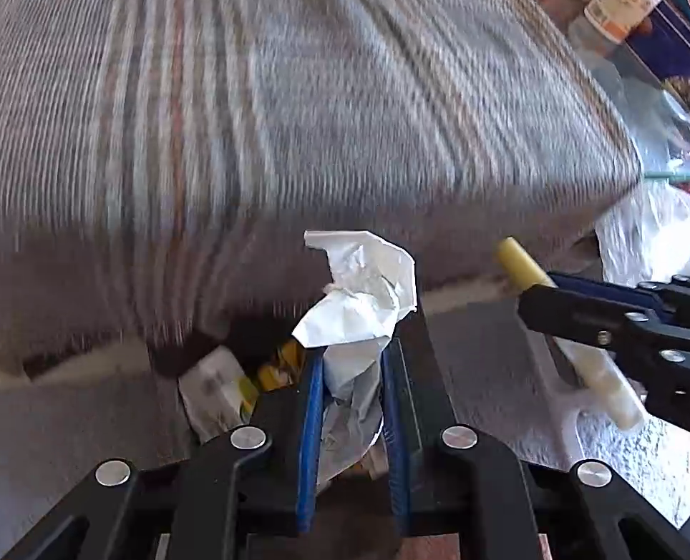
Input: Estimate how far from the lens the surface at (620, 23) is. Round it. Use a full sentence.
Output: The range from the camera to the surface at (620, 23) is 31 cm.
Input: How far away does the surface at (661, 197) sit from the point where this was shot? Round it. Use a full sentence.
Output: Looking through the camera, the surface at (661, 197) is about 34 cm away.
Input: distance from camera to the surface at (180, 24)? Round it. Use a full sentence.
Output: The camera is separated from the surface at (180, 24) by 15 cm.
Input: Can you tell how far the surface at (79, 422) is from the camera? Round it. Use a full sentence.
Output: Looking through the camera, the surface at (79, 422) is about 39 cm away.
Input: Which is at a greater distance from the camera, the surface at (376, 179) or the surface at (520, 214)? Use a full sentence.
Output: Looking at the surface at (376, 179) and the surface at (520, 214), the one further back is the surface at (520, 214).
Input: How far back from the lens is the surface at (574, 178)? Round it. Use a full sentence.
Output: The estimated depth of the surface at (574, 178) from the camera is 20 cm.
